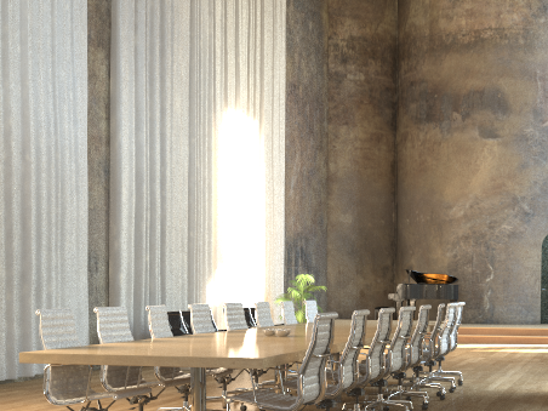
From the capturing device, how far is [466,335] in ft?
75.3

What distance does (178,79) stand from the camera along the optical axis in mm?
17827

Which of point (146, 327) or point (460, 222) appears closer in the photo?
point (146, 327)

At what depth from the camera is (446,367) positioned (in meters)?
15.6

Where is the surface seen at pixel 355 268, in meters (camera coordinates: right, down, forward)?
(2.07, 1.59, 26.98)

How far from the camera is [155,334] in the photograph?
29.1 feet

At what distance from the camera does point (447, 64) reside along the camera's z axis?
26130mm

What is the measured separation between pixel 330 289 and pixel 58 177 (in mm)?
13582

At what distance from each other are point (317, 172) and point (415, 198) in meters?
2.62

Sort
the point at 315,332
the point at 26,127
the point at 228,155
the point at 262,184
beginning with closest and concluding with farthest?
the point at 315,332, the point at 26,127, the point at 228,155, the point at 262,184

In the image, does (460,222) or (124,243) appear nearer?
(124,243)

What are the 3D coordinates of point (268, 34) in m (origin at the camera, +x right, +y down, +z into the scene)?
(-0.07, -3.41, 22.22)

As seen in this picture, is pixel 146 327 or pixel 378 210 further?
pixel 378 210

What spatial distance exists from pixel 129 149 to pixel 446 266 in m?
11.8

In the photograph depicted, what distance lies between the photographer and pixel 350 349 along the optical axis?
7779mm

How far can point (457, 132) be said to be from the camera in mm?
25843

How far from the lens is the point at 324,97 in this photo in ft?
87.8

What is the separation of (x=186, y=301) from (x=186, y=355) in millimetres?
11345

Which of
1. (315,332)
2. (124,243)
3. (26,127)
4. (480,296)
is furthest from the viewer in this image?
(480,296)

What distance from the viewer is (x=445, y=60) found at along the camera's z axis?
1031 inches

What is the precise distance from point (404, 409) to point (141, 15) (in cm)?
855

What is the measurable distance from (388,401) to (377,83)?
18916mm

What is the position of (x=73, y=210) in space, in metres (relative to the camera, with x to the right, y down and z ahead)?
(-2.60, 0.09, 14.43)
